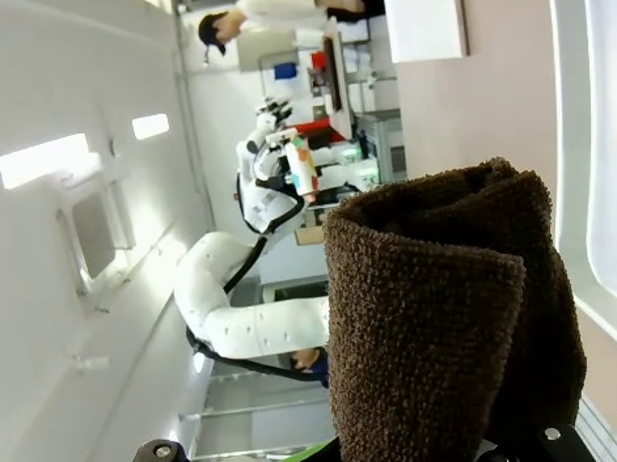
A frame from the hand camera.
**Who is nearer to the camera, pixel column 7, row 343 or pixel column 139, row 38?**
pixel column 7, row 343

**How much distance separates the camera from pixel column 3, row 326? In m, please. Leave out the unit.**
1.9

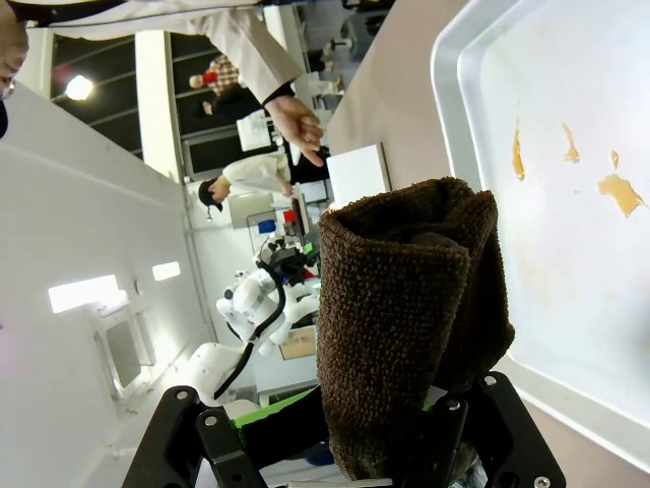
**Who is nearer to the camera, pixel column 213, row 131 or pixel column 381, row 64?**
pixel column 381, row 64

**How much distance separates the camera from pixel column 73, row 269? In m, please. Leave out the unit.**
2.3

